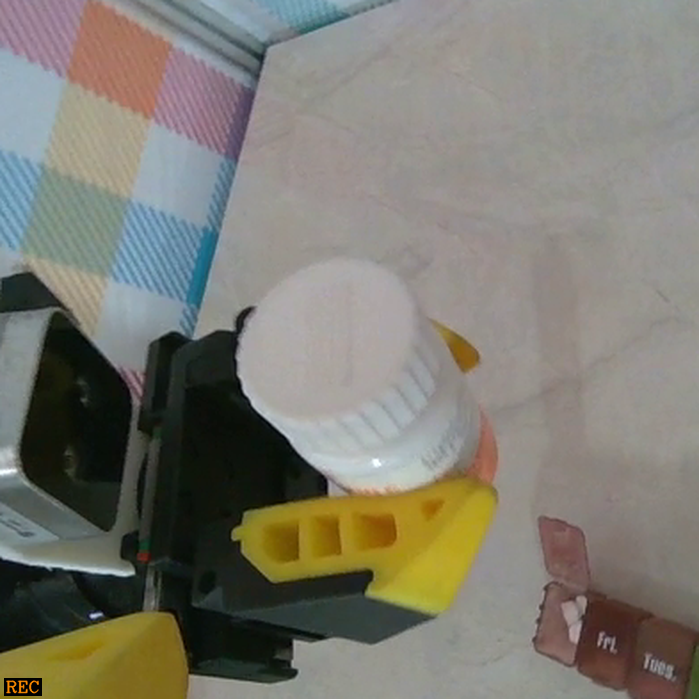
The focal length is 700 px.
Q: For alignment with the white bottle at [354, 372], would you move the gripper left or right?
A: Left, judging by the image.
